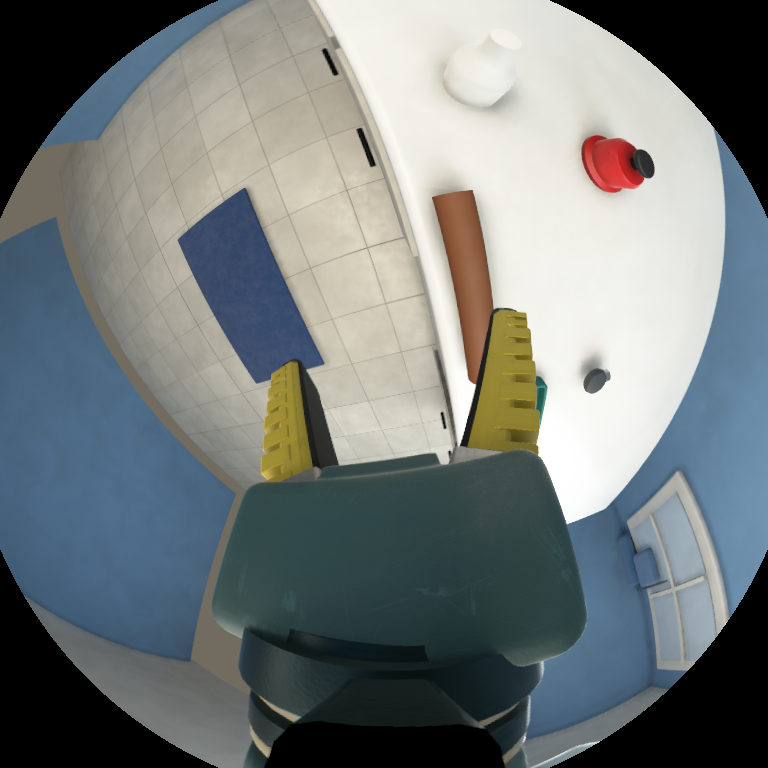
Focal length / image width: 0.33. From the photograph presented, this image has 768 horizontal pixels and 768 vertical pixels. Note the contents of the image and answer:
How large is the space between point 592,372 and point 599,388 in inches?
1.60

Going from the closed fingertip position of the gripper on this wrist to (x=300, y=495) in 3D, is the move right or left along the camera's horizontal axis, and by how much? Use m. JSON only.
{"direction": "left", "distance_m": 0.026}

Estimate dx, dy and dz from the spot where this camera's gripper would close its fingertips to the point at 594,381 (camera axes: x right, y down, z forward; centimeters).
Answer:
(33.9, 1.3, 17.4)

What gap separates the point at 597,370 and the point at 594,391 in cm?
4.1

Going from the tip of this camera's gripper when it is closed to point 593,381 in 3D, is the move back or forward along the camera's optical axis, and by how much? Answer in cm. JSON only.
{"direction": "forward", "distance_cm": 17.4}

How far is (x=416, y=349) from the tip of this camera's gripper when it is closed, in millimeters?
1278

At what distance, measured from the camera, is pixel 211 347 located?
1417 millimetres

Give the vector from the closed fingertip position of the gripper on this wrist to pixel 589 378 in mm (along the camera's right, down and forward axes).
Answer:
(328, 8, 176)

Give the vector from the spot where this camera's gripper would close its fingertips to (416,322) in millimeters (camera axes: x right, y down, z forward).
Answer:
(164, -307, 1152)

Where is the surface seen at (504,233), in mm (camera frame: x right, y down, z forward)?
(142, -178, 237)

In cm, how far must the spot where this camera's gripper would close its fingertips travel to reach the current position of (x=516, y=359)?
6.9

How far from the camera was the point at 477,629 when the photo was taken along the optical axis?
2.3 cm

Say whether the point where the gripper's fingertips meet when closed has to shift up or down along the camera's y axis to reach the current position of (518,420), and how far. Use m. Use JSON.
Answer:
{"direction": "down", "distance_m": 0.027}

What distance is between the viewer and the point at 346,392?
5.275 ft

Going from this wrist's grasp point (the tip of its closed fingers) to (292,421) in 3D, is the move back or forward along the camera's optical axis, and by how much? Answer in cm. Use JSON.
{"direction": "back", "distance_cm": 4.5}

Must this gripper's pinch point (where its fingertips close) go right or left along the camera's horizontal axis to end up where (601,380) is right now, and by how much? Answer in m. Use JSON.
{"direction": "right", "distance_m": 0.356}

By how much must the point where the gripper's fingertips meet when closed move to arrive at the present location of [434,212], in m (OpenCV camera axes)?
(0.049, -0.174, 0.092)

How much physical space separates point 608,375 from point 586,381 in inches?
2.08

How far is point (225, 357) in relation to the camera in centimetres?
146.6

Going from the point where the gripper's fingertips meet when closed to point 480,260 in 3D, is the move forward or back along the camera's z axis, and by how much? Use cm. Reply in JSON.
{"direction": "forward", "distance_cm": 8.6}
